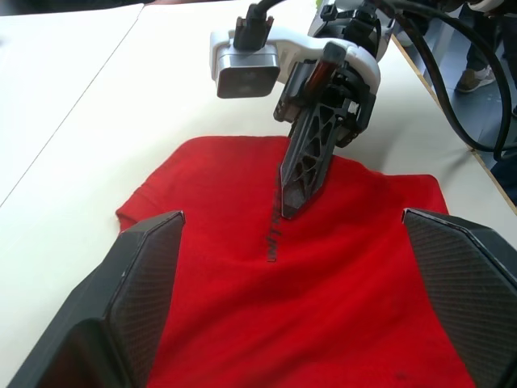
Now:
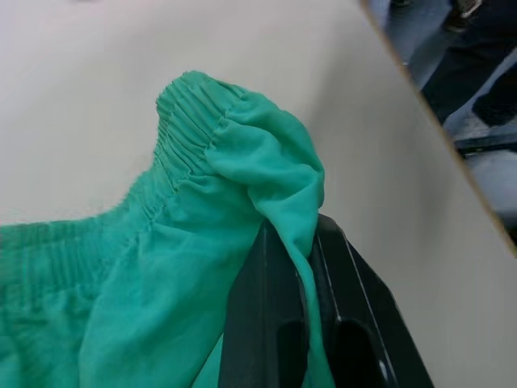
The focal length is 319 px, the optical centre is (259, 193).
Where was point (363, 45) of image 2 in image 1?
[432, 132]
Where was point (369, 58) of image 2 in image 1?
[437, 144]
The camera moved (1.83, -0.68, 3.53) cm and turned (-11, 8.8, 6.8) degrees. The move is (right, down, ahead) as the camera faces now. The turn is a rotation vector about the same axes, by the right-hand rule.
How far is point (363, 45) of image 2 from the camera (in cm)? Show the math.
In image 1: (432, 132)
Lens distortion: small
Without the rotation = (432, 132) rotated by (11, -8.8, -6.8) degrees = (370, 54)
Disparity in y = 54 - 45 = 9 px, too small to triangulate
Depth by eye ≈ 26.9 cm
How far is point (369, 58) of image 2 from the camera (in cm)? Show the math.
In image 1: (437, 144)
Lens distortion: small
Without the rotation = (437, 144) rotated by (11, -8.8, -6.8) degrees = (375, 66)
Disparity in y = 66 - 58 = 8 px, too small to triangulate
Depth by eye ≈ 26.0 cm
